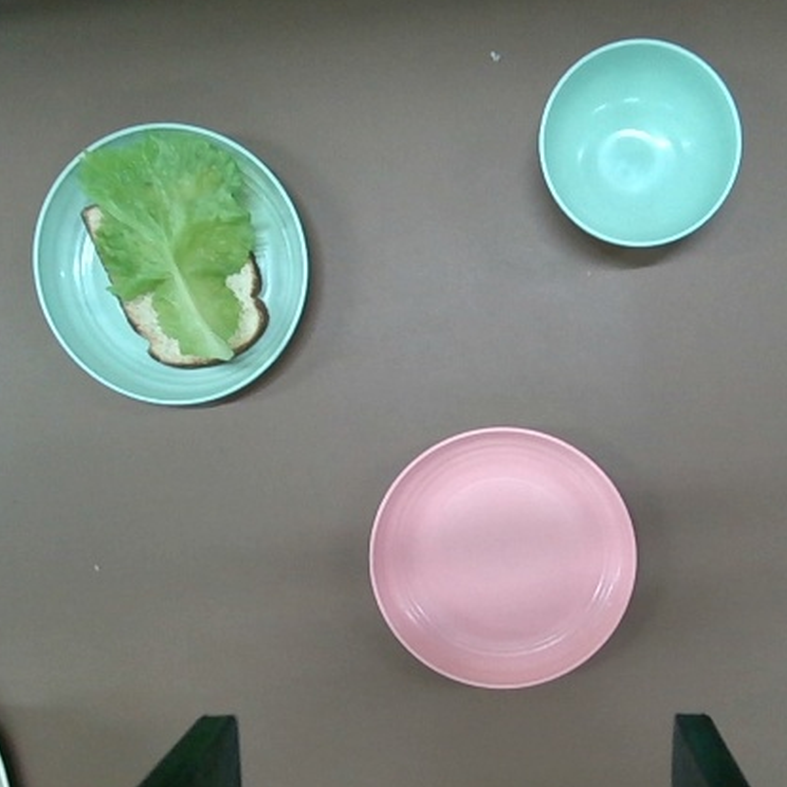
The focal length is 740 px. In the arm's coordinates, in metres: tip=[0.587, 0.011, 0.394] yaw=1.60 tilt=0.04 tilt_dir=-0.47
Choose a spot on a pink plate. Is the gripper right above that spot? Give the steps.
Pink plate: at (505, 550)
Spot straight below the gripper: (502, 470)
Gap right in the picture ~ 0.001 m
Gap up in the picture ~ -0.062 m
Picture right, in the arm's axes = (cos(yaw), sin(yaw)) = (cos(1.60), sin(1.60)) = (-0.029, 1.000)
Picture up, in the arm's axes = (-sin(yaw), cos(yaw)) = (-1.000, -0.029)
Move = gap right * picture right + gap up * picture up = 0.001 * (-0.029, 1.000) + (-0.062) * (-1.000, -0.029) = (0.062, 0.003) m
Target = tip + move = (0.587, 0.011) + (0.062, 0.003) = (0.649, 0.014) m
Length of the move = sqrt(0.062**2 + 0.003**2) = 0.062 m
Lined up (within 0.02 m)? 0.062 >= 0.02, so no
